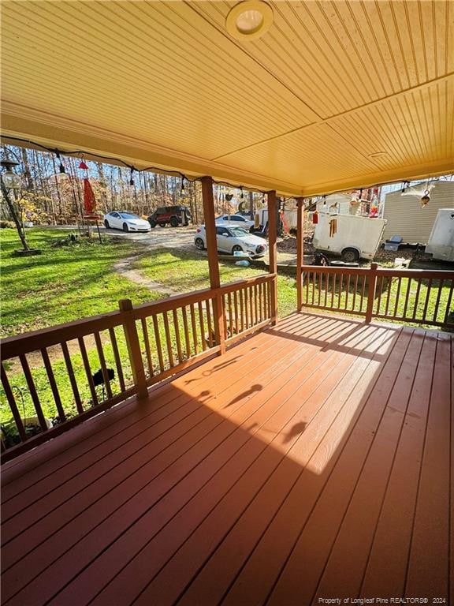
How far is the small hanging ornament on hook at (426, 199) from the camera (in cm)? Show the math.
Opposite edges: (429, 193), (421, 205)
Real size ≈ 20.1 cm
Size in the image = √((429 − 421)² + (205 − 193)²) = 14 px
Focal length ≈ 250 px
Depth = focal length × real size / size in the image = 250 × 20.1 / 14 = 358.9 cm
